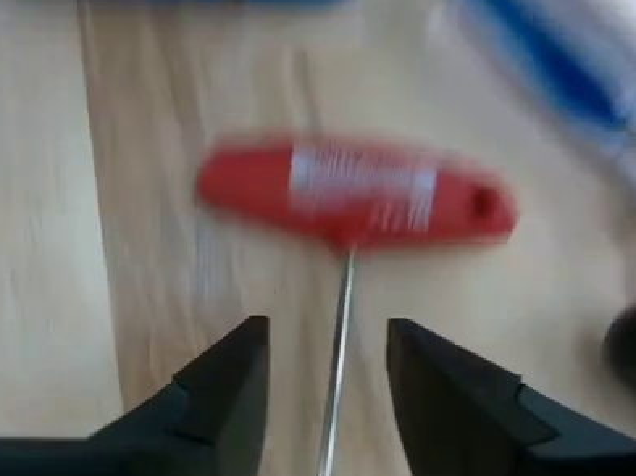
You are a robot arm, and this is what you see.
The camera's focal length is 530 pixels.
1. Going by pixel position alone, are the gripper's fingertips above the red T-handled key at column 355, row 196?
No.
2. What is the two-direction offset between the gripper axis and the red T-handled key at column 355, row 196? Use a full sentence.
In the gripper frame, pointing the fingers straight at the red T-handled key at column 355, row 196 calls for a shift of 7 mm right and 28 mm up.
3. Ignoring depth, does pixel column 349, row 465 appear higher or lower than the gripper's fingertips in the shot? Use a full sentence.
In the shot, pixel column 349, row 465 appears lower than the gripper's fingertips.
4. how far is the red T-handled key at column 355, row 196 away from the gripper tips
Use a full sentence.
From the fingertips, the distance to the red T-handled key at column 355, row 196 comes to 34 mm.
